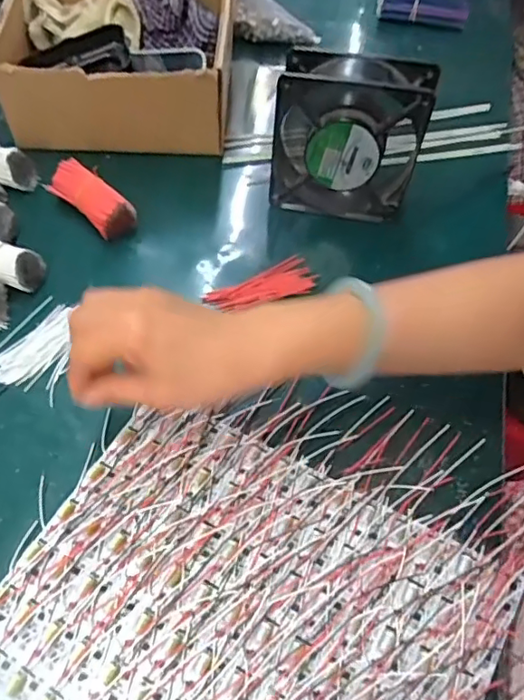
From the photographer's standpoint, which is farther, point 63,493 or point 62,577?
point 63,493

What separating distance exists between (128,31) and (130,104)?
107mm

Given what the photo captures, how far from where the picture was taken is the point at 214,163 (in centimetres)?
60.0

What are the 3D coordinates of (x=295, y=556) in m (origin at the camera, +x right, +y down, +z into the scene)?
(0.020, 0.137, 0.340)

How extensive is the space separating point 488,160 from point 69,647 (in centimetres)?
58.9

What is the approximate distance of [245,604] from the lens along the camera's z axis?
1.063ft

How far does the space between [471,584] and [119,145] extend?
0.509m

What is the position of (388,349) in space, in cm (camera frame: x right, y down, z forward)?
(8.0, 0.6, 37.9)

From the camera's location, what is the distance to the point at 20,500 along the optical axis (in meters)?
0.358

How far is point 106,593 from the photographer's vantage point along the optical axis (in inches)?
12.59

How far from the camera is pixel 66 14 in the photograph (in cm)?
60.8

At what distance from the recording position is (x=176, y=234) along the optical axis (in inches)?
21.14

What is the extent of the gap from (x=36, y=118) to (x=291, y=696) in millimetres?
547

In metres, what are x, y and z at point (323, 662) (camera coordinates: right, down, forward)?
(0.036, 0.191, 0.306)

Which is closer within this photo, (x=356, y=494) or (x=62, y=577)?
(x=62, y=577)

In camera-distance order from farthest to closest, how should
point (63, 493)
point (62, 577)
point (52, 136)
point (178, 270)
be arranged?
point (52, 136) → point (178, 270) → point (63, 493) → point (62, 577)

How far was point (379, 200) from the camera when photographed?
0.543 metres

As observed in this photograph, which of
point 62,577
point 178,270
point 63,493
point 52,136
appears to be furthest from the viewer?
point 52,136

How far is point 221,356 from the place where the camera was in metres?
0.323

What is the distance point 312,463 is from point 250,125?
19.54 inches

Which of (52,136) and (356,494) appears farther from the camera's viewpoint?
(52,136)

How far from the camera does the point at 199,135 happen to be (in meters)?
0.583

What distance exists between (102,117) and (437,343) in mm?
385
